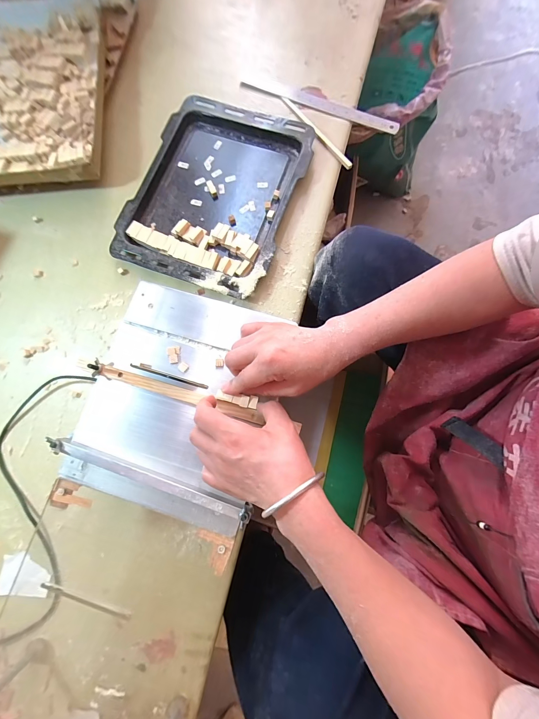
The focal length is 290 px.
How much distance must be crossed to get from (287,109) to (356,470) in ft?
2.510

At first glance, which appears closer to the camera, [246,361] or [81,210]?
[246,361]

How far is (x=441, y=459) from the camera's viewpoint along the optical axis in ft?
1.225

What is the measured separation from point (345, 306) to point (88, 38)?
742 mm

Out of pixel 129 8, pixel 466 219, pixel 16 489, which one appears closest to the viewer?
pixel 16 489

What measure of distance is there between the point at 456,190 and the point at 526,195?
0.966 ft

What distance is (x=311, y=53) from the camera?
0.586 m

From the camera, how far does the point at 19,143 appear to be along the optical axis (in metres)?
0.500

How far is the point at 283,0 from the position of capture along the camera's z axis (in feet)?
2.035

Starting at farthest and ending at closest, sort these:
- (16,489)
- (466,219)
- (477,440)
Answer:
(466,219) > (16,489) > (477,440)

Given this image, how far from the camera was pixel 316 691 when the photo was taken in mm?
301

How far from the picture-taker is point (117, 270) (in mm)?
493

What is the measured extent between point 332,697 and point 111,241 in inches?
26.33

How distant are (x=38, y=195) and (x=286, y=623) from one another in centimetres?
80.3

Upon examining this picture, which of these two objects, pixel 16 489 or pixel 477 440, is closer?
pixel 477 440

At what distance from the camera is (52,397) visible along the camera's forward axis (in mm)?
456

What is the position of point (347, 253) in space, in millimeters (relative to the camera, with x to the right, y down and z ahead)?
(102, -140, 376)

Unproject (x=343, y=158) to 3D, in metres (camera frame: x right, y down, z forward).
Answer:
(0.133, -0.365, 0.519)

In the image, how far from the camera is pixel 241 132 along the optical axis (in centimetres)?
54.4

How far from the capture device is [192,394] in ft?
1.162

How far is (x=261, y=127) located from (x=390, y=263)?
0.391 metres

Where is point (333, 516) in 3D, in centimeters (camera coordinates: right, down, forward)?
(5.6, 13.6, 24.8)
